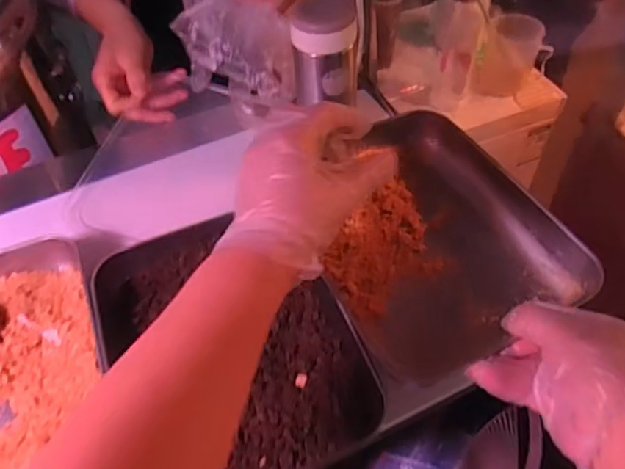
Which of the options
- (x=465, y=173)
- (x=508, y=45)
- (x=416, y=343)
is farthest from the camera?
(x=508, y=45)

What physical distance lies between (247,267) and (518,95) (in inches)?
43.21

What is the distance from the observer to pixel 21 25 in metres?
0.739

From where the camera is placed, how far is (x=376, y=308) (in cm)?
47.7

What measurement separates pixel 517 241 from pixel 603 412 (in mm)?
206

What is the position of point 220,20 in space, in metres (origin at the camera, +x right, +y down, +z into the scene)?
(-0.110, -0.256, 0.682)

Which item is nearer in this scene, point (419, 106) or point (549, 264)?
point (549, 264)

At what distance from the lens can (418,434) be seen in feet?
1.829

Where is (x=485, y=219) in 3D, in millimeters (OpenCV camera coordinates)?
(160, -14, 525)

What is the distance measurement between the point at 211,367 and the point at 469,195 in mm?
351

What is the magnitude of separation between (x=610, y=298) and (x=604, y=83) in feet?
1.203

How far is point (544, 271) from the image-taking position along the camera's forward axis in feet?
1.573

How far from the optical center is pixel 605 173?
94.8cm

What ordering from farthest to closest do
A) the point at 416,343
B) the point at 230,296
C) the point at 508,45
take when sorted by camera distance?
the point at 508,45 > the point at 416,343 > the point at 230,296

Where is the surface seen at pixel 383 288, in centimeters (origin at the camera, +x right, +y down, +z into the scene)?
(6.0, 4.6, 48.8)

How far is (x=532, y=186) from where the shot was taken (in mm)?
1412

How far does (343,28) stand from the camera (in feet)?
1.795

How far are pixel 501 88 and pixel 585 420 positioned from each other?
1066mm

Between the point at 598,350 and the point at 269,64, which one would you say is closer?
the point at 598,350

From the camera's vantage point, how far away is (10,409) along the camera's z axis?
1.622 ft

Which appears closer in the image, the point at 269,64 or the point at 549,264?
the point at 549,264

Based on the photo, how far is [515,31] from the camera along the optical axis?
1208 mm
